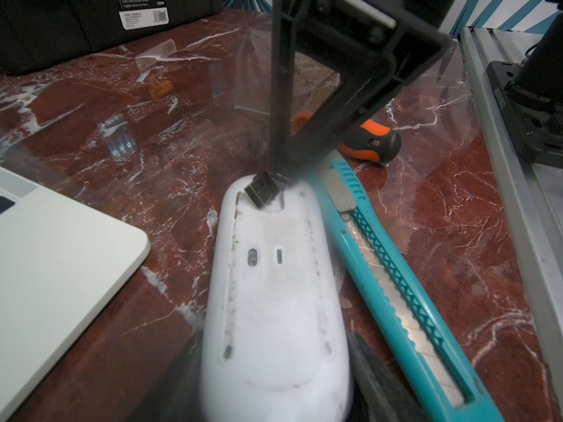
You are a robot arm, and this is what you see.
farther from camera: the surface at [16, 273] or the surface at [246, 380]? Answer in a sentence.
The surface at [16, 273] lies farther out.
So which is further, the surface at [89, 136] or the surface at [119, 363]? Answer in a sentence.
I think the surface at [89, 136].
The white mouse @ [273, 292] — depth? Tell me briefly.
Roughly 91 mm from the viewpoint.
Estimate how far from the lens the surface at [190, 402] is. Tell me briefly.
Close to 61 mm.
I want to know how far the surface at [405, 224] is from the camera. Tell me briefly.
148 mm, roughly.
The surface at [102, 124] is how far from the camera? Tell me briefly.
Close to 210 mm.
